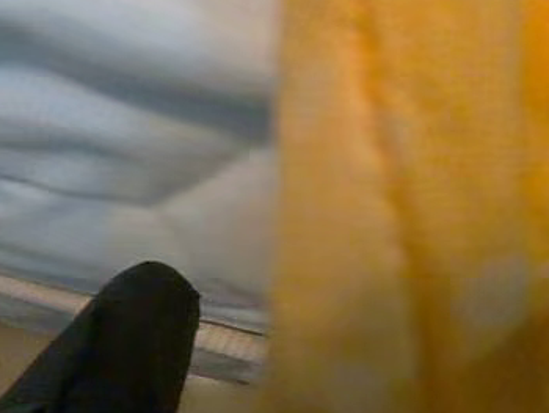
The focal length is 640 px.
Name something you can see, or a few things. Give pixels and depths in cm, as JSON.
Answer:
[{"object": "yellow blanket", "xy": [474, 190], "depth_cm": 8.0}]

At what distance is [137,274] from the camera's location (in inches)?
3.76

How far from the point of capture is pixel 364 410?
0.320ft

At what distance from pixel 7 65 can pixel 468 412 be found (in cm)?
10.5

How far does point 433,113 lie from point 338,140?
13mm

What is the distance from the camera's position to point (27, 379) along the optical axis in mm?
71

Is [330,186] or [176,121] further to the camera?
[176,121]

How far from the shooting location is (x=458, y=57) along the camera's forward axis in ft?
0.245

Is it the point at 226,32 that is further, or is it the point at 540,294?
the point at 226,32

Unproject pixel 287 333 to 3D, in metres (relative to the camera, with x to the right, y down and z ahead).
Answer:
(0.002, 0.020, 0.098)

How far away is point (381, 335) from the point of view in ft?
0.295

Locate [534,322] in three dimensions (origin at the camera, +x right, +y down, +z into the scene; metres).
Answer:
(0.038, 0.017, 0.090)

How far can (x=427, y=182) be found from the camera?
0.259 ft

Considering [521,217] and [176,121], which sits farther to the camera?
[176,121]

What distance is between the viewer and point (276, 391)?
4.12 inches

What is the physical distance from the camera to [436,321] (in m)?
0.087

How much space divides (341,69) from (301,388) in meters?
0.050

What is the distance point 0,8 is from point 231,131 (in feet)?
0.155
